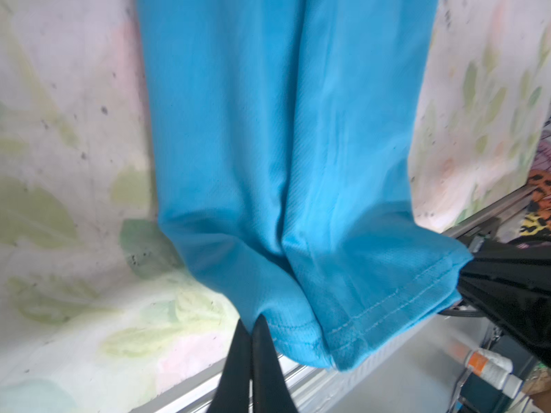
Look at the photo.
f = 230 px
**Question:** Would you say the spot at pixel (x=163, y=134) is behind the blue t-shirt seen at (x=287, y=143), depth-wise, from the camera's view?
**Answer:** no

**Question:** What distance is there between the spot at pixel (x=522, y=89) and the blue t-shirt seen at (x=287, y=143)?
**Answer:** 41.7cm

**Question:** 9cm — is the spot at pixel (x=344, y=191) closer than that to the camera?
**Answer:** no

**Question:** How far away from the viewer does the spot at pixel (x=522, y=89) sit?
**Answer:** 34.7cm

